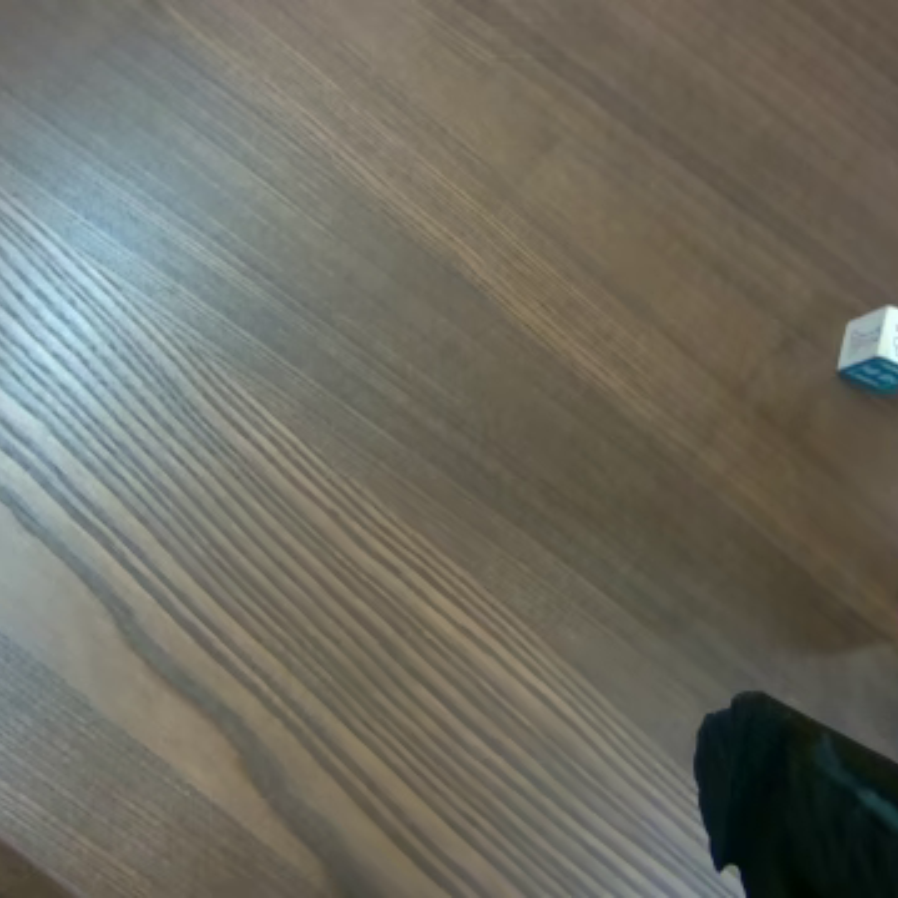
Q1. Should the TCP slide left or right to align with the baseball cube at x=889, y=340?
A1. Right.

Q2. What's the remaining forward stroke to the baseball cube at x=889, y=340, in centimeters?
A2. ~32.9cm.

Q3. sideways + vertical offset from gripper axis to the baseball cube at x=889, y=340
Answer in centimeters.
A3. 28.7cm to the right, 5.9cm down.

